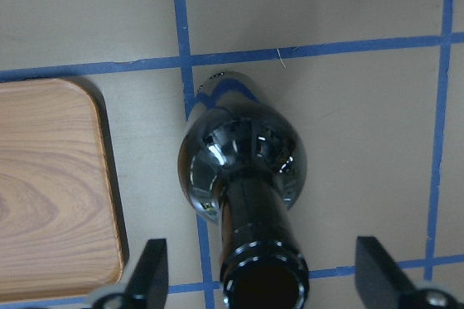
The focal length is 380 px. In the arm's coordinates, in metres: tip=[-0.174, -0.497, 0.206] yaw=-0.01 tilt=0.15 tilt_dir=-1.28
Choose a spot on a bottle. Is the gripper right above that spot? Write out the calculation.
Bottle: pixel (239, 156)
Where the gripper would land: (232, 121)
Gap right in the picture ~ -0.005 m
Gap up in the picture ~ 0.030 m (measured in the arm's xy plane; from this camera angle, the point appears below the landing spot)
Picture right, in the arm's axes = (cos(yaw), sin(yaw)) = (cos(-0.01), sin(-0.01)) = (1.000, -0.010)
Picture up, in the arm's axes = (-sin(yaw), cos(yaw)) = (0.010, 1.000)
Move = gap right * picture right + gap up * picture up = -0.005 * (1.000, -0.010) + 0.030 * (0.010, 1.000) = (-0.005, 0.030) m
Target = tip + move = (-0.174, -0.497) + (-0.005, 0.030) = (-0.179, -0.467) m
Distance to move = sqrt((-0.005)**2 + 0.030**2) = 0.030 m
Lined up (within 0.02 m)? 0.030 >= 0.02, so no
